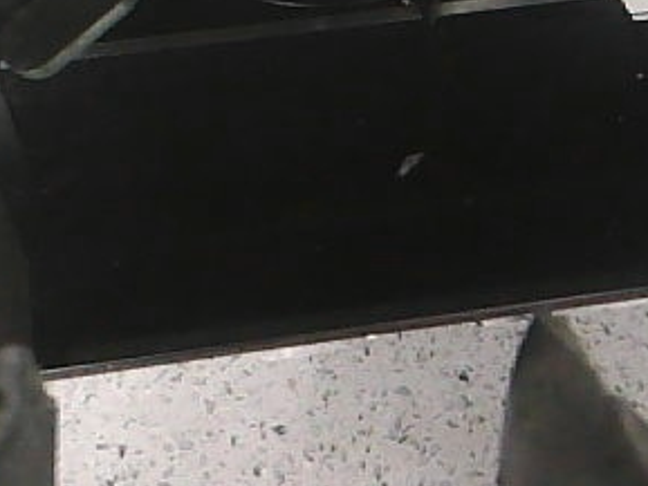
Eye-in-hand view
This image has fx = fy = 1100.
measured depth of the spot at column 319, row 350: 10.9 inches
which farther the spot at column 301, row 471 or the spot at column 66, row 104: the spot at column 66, row 104
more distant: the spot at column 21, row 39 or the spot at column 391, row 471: the spot at column 21, row 39
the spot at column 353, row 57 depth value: 12.5 inches
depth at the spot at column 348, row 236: 11.4 inches
